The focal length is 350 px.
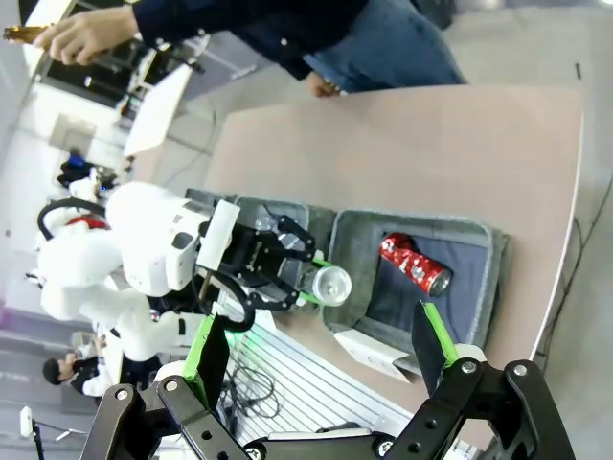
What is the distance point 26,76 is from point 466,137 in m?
6.48

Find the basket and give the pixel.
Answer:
[485, 245]

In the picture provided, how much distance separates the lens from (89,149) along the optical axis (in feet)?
16.33

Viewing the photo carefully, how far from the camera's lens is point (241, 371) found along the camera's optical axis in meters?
1.09

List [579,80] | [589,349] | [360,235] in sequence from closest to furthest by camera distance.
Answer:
1. [360,235]
2. [589,349]
3. [579,80]

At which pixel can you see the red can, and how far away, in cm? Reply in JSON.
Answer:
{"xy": [415, 265], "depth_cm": 54.0}

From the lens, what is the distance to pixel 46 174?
4.57 meters

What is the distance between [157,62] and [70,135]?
196.3cm

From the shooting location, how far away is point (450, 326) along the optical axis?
1.682ft

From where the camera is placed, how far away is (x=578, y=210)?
1.05 metres

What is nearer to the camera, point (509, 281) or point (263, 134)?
point (509, 281)

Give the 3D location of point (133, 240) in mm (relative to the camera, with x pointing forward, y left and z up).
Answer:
(466, 251, -4)

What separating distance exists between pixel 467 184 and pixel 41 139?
20.460 ft

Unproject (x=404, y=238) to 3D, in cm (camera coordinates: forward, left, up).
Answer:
(58.9, -17.0, -0.1)

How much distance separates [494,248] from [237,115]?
108.3 cm

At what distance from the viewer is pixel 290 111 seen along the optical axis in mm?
979

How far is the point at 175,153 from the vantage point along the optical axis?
2137 mm

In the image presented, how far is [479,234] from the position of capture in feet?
1.59

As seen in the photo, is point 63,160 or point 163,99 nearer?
point 163,99
